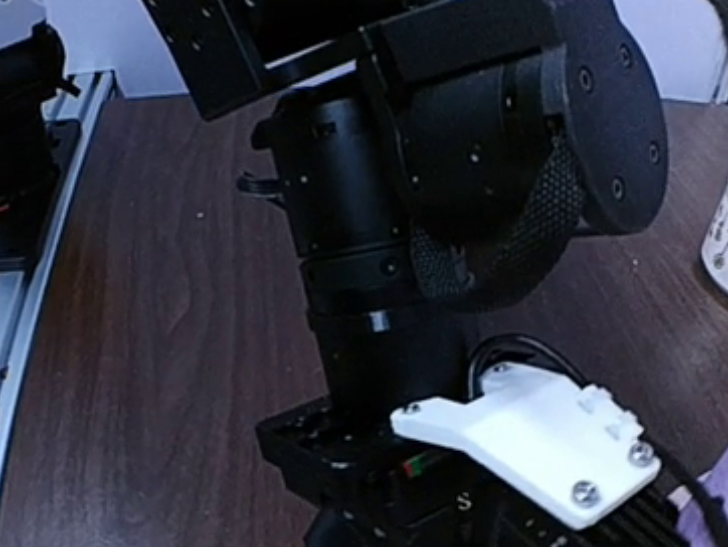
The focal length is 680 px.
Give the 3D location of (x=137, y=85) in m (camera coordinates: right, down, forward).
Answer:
(-0.234, -0.203, 0.678)

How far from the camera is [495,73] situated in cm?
15.5

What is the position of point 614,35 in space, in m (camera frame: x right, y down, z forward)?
(0.063, -0.060, 0.158)

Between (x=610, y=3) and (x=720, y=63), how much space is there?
0.731 meters

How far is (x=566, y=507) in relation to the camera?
161 mm

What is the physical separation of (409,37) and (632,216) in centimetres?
7.1

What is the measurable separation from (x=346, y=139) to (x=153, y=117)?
1.441 ft

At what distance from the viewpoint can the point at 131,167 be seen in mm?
521

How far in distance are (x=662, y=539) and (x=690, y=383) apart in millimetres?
263

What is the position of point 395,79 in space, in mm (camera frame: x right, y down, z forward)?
(9, -51, 175)

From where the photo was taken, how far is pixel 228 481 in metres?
0.317

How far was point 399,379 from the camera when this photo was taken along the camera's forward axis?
0.211m

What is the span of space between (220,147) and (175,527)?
34.0 centimetres

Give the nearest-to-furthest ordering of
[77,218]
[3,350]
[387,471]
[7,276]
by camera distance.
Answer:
[387,471] → [3,350] → [7,276] → [77,218]

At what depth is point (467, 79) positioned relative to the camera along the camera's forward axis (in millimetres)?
161

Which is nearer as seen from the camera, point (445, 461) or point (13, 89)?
point (445, 461)

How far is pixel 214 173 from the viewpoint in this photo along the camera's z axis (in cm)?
51.9

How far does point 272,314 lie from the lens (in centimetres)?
40.6

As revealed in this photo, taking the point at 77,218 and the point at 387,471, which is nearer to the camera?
the point at 387,471

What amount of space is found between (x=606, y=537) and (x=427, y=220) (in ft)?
0.317

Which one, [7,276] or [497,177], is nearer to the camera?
[497,177]

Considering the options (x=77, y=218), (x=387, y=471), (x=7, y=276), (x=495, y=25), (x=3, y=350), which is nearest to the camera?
(x=495, y=25)

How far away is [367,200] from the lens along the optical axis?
0.664ft
